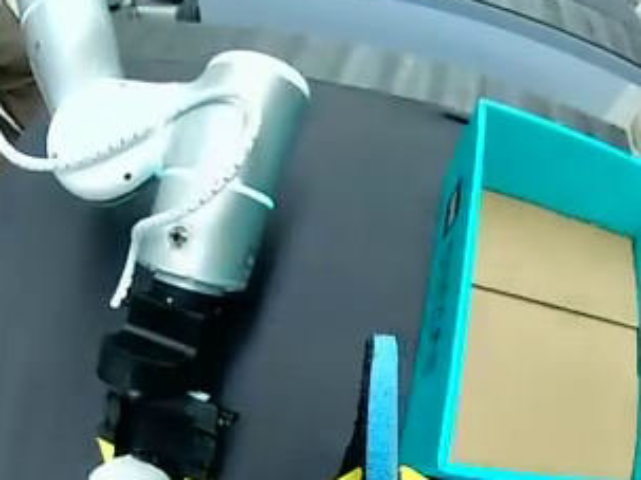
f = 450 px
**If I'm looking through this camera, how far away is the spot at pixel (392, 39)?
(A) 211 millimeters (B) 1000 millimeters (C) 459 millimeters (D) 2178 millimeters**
B

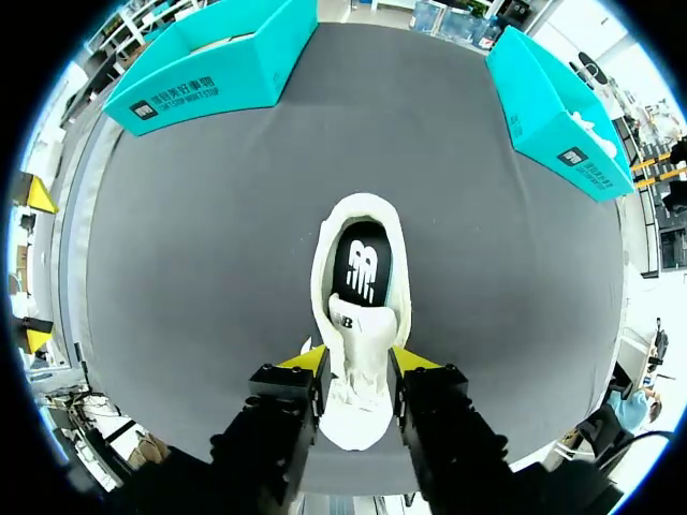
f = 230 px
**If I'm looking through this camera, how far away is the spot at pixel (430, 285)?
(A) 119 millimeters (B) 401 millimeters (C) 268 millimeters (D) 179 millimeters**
C

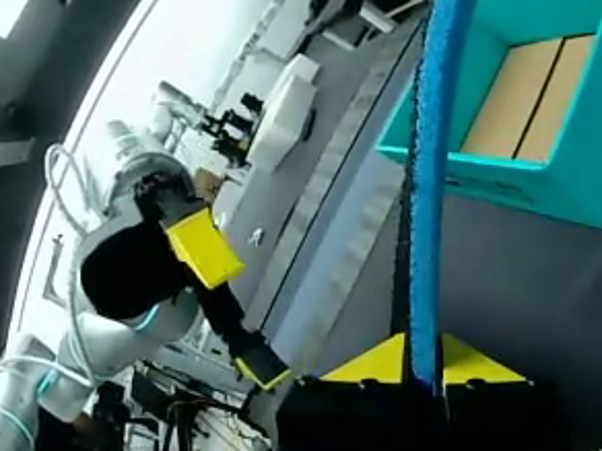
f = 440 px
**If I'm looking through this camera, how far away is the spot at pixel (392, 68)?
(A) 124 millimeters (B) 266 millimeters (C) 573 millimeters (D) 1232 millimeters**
D

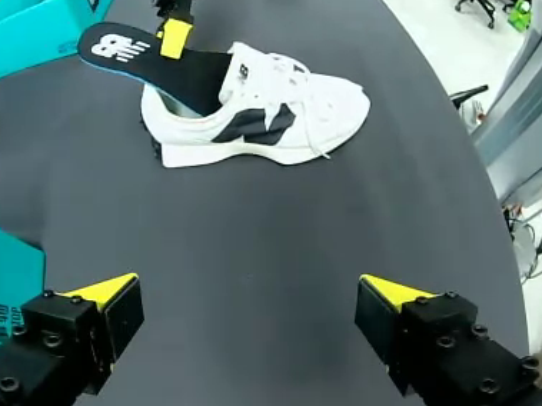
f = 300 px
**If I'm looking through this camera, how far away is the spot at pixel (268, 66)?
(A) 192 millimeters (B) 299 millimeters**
B

